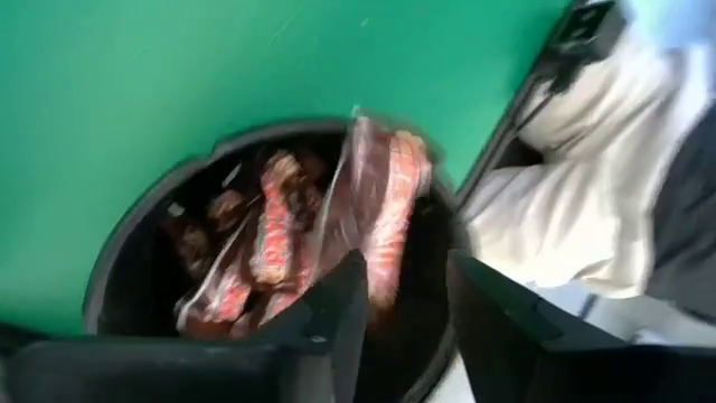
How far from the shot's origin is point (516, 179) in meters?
0.618

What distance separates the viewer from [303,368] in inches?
1.92

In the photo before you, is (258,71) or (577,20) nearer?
(258,71)

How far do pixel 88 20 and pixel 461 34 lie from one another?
10.52 inches

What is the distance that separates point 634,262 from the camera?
1.821 feet

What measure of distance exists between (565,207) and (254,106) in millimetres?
515

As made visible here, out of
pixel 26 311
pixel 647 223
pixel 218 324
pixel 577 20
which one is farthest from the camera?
pixel 647 223

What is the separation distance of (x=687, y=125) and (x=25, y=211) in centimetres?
75.0

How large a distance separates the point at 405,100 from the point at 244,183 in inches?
6.02

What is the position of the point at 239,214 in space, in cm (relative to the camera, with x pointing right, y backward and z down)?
(-7.8, -23.3, 0.6)

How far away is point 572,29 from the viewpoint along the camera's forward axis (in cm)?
32.1

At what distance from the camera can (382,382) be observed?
0.715 ft

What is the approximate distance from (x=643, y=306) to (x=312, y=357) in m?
2.260

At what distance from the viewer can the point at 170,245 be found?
212 millimetres

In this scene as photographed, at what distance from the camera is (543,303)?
0.068 metres

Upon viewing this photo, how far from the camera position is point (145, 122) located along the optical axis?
23.4 centimetres

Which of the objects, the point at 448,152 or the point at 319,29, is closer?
the point at 319,29

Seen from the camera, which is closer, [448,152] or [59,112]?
[59,112]

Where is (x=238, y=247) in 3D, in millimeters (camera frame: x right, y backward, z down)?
(-71, -211, 25)

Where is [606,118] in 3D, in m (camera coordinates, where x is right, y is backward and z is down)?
(0.387, -0.565, -0.137)

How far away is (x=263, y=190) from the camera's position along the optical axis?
0.645ft

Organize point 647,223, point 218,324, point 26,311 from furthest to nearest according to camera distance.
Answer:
point 647,223 → point 26,311 → point 218,324

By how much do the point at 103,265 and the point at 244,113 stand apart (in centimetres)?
16.1
